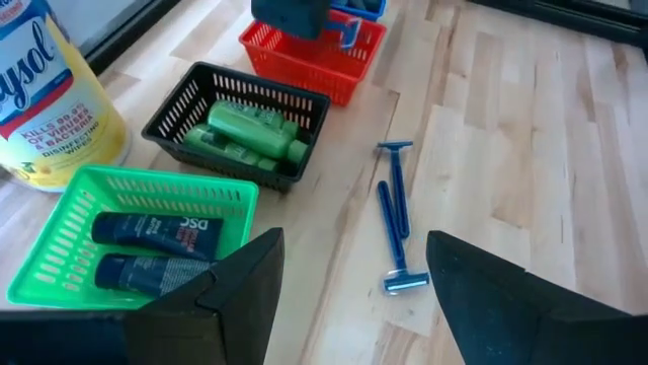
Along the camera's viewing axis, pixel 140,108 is 38.5 cm out.
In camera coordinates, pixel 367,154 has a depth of 37.2 cm.
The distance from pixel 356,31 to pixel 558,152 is 29.4 cm.
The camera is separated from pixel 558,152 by 40.3 cm.
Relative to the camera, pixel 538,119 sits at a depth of 42.9 cm.
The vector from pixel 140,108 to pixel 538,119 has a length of 50.2 cm.
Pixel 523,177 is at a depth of 37.8 cm.
